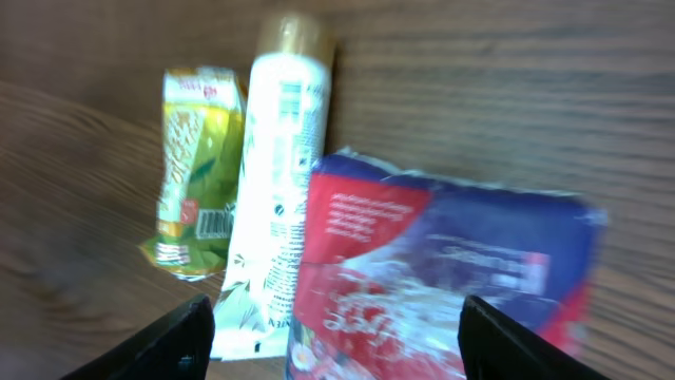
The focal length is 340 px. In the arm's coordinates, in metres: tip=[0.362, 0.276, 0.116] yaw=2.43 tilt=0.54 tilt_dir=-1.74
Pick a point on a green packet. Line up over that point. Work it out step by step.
Green packet: at (200, 181)
Spot straight below the gripper: (375, 270)
Gap right in the image ≈ -0.112 m
Gap up in the image ≈ 0.042 m
Image right, in the arm's axes = (cos(yaw), sin(yaw)) = (cos(2.43), sin(2.43)) = (-0.757, 0.653)
Image up, in the arm's axes = (-sin(yaw), cos(yaw)) = (-0.653, -0.757)
Move = gap right * image right + gap up * image up = -0.112 * (-0.757, 0.653) + 0.042 * (-0.653, -0.757) = (0.057, -0.105) m
Target = tip + move = (0.362, 0.276) + (0.057, -0.105) = (0.419, 0.171) m
Distance to move = sqrt(0.057^2 + (-0.105)^2) = 0.119 m
Lined up before moving (within 0.02 m)? 0.119 >= 0.02, so no
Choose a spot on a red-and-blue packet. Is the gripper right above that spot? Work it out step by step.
Red-and-blue packet: at (443, 268)
Spot straight below the gripper: (375, 270)
Gap right in the image ≈ 0.029 m
Gap up in the image ≈ 0.003 m
Image right, in the arm's axes = (cos(yaw), sin(yaw)) = (cos(2.43), sin(2.43)) = (-0.757, 0.653)
Image up, in the arm's axes = (-sin(yaw), cos(yaw)) = (-0.653, -0.757)
Move = gap right * image right + gap up * image up = 0.029 * (-0.757, 0.653) + 0.003 * (-0.653, -0.757) = (-0.024, 0.017) m
Target = tip + move = (0.362, 0.276) + (-0.024, 0.017) = (0.338, 0.293) m
Distance to move = sqrt((-0.024)^2 + 0.017^2) = 0.029 m
Lined up (within 0.02 m)? 0.029 >= 0.02, so no
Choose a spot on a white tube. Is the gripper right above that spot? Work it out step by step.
White tube: at (272, 201)
Spot straight below the gripper: (375, 270)
Gap right in the image ≈ -0.062 m
Gap up in the image ≈ 0.030 m
Image right, in the arm's axes = (cos(yaw), sin(yaw)) = (cos(2.43), sin(2.43)) = (-0.757, 0.653)
Image up, in the arm's axes = (-sin(yaw), cos(yaw)) = (-0.653, -0.757)
Move = gap right * image right + gap up * image up = -0.062 * (-0.757, 0.653) + 0.030 * (-0.653, -0.757) = (0.027, -0.063) m
Target = tip + move = (0.362, 0.276) + (0.027, -0.063) = (0.389, 0.213) m
Distance to move = sqrt(0.027^2 + (-0.063)^2) = 0.069 m
Lined up (within 0.02 m)? 0.069 >= 0.02, so no
